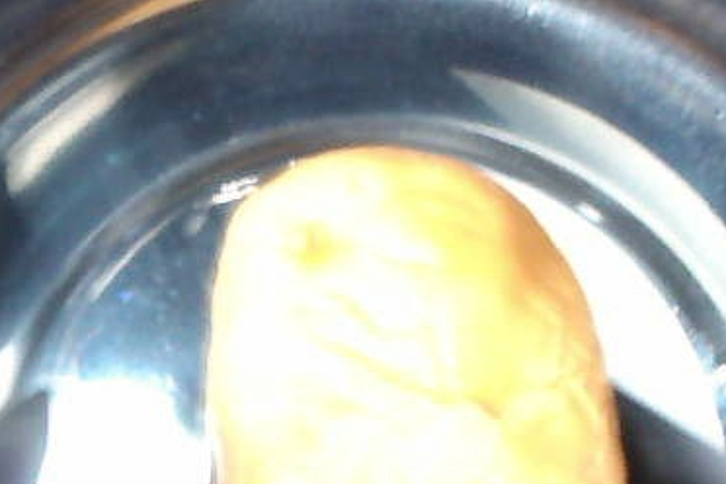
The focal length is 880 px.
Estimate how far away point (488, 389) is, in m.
0.09
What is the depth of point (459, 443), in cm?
9.0
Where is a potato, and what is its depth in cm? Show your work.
Location: (408, 416)
Opposite edges: (205, 407), (613, 407)
Apparent span = 613 − 205 = 408 px
Physical span ≈ 4.7 cm
Depth = focal length × physical span ÷ apparent span = 880 × 4.7 ÷ 408 = 10.1 cm
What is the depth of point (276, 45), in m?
0.15
